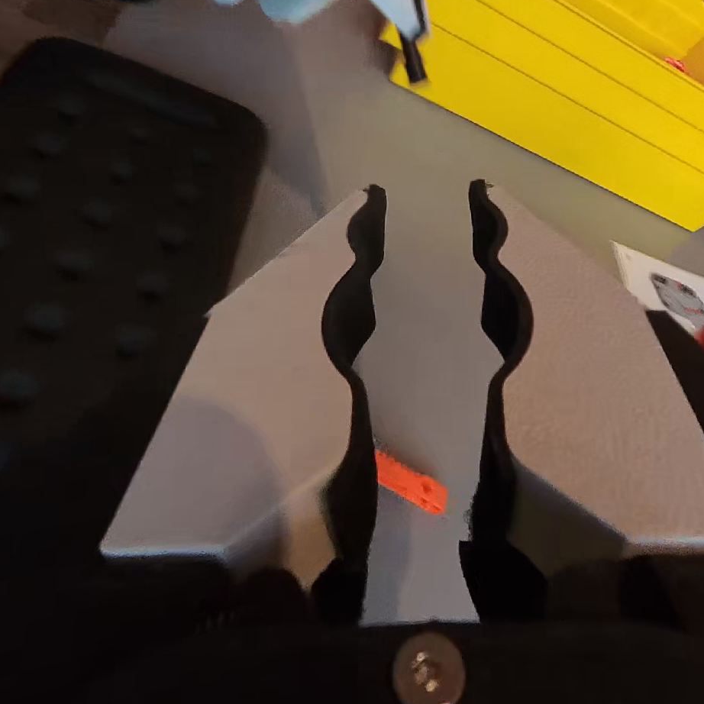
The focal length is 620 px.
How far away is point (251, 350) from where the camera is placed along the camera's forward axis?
0.09 m

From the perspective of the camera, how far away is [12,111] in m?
0.22

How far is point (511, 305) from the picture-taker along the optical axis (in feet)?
0.32

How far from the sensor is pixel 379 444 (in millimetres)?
243

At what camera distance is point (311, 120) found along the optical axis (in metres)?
0.32

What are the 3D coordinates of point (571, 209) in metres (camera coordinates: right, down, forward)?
(0.146, -0.095, 0.383)

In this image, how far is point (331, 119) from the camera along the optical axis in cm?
32.2

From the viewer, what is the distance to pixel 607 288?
0.10m

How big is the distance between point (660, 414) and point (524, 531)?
2.3 centimetres

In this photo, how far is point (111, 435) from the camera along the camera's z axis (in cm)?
8.3

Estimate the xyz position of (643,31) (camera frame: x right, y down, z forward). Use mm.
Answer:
(258, -284, 478)

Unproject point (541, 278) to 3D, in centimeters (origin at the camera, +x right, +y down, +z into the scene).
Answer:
(3.2, -1.3, 9.8)

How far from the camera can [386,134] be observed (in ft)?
1.10
